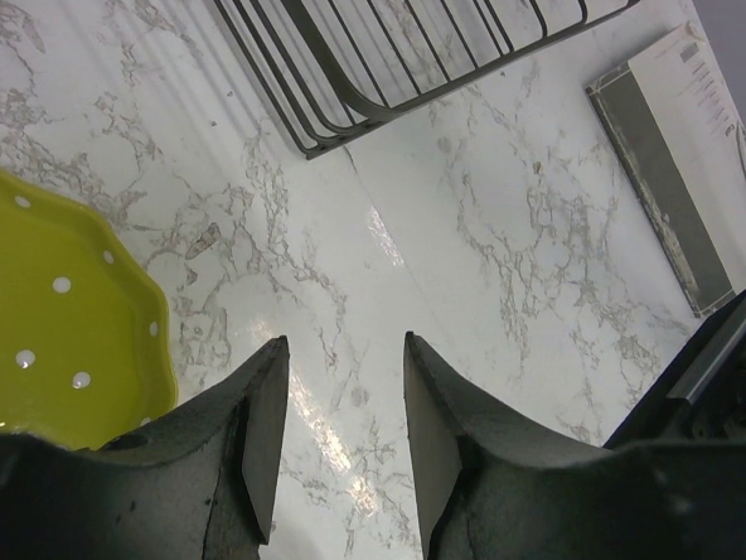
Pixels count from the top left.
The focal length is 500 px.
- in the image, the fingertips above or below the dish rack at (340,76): below
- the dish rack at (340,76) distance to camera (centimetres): 20.2
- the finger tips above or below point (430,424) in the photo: above
